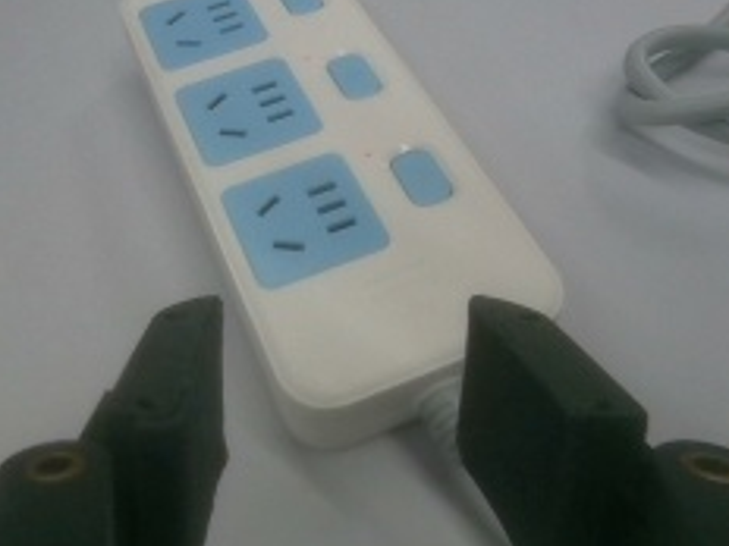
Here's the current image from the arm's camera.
**Question:** What's the camera depth reading for the power strip at (x=328, y=177)? (in millimetres)
**Answer:** 180

**Question:** Identify the one closer to the camera: point (x=196, y=54) or point (x=460, y=36).
**Answer:** point (x=196, y=54)

**Question:** What's nearer the camera in this picture, point (x=419, y=1) or point (x=658, y=48)?
**Answer:** point (x=658, y=48)

**Question:** In this picture, how far from the camera is point (x=117, y=309)? (in millimetres)
**Answer:** 190

**Question:** Could you estimate how far point (x=520, y=142) is from the camera? (in millimetres)
**Answer:** 228

**Question:** I'm wondering how far the power strip at (x=328, y=177) is from point (x=196, y=54). (in millimetres)
**Answer:** 64

